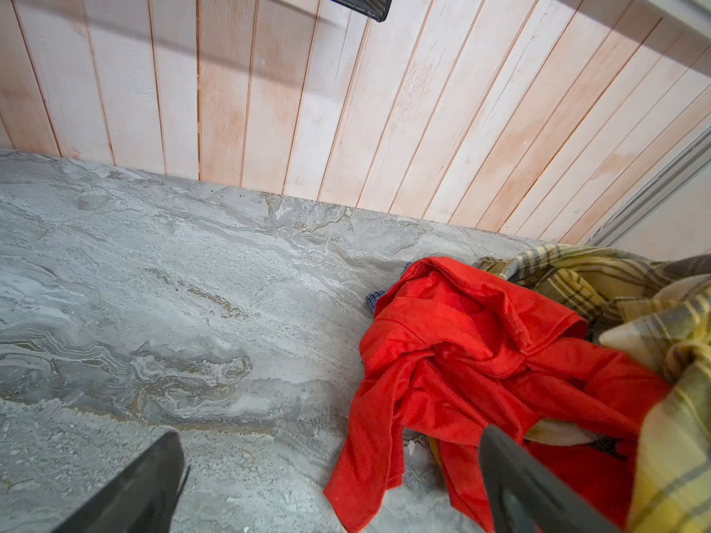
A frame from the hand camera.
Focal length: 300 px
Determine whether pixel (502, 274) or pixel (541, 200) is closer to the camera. pixel (502, 274)
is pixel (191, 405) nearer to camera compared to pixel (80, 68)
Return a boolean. true
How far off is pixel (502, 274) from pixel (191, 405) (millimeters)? 324
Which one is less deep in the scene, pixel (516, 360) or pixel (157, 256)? pixel (516, 360)
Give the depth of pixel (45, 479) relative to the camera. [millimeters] 182
